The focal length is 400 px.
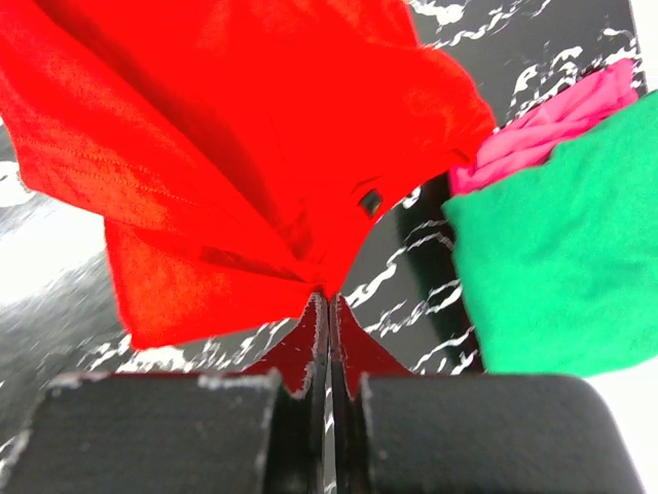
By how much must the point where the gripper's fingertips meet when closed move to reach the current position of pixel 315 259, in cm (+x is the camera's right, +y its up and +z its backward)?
(-1.1, 1.3, -13.7)

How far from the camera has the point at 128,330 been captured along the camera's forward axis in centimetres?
26.4

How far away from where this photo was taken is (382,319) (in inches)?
13.19

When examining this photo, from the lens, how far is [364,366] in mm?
84

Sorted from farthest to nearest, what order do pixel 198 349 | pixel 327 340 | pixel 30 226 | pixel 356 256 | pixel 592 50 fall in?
pixel 592 50 → pixel 356 256 → pixel 198 349 → pixel 30 226 → pixel 327 340

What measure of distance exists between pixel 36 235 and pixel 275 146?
153 mm

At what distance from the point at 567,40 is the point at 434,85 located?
164mm

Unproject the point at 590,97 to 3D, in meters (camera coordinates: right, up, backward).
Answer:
(0.224, 0.134, -0.346)

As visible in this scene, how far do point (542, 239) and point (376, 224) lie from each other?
0.420 ft

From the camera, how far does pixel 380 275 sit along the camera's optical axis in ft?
1.066

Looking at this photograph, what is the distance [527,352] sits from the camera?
32.2cm

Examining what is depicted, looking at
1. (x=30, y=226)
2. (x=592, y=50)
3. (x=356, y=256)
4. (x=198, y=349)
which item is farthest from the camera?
(x=592, y=50)

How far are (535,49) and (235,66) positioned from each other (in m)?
0.250

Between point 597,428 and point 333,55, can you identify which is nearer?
point 597,428

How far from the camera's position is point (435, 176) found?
1.045 feet

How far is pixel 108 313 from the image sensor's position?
0.846 feet

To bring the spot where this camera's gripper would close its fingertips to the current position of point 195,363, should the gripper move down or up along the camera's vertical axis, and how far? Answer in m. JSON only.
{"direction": "down", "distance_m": 0.060}

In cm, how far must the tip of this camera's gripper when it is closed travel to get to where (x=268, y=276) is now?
12.1

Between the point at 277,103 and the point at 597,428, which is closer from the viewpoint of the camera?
the point at 597,428

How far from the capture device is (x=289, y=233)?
27.7 centimetres

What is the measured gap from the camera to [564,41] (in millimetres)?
343

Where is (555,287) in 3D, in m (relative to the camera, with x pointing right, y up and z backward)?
(0.173, -0.028, -0.310)

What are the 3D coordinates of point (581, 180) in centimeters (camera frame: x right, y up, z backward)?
(20.5, 5.8, -33.0)

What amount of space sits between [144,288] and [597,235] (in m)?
0.355

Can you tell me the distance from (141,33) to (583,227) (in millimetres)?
350

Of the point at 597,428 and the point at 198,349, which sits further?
the point at 198,349

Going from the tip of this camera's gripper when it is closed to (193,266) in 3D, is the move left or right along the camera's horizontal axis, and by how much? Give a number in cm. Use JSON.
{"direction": "left", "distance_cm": 8.8}
